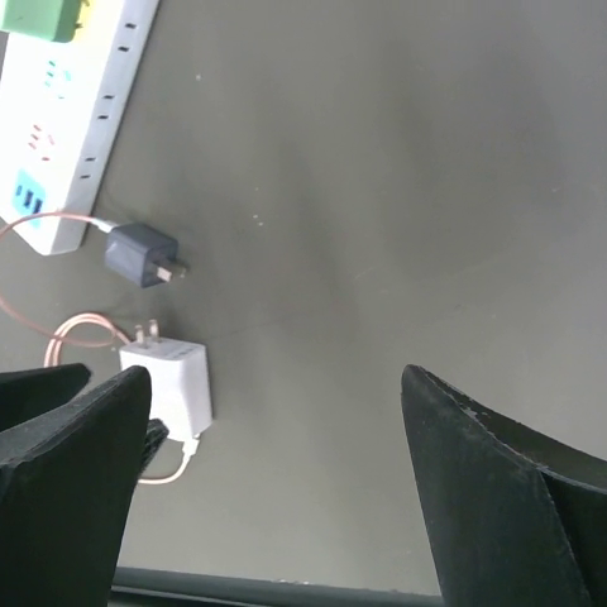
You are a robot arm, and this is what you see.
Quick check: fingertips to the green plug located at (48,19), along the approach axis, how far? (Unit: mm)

198mm.

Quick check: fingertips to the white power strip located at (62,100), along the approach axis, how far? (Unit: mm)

202mm.

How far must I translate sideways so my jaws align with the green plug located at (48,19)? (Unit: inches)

4.7in to the left.

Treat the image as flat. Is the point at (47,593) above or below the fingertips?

Below.

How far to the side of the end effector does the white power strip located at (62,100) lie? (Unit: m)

0.130m to the left.

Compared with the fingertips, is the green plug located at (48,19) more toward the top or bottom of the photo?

Top.

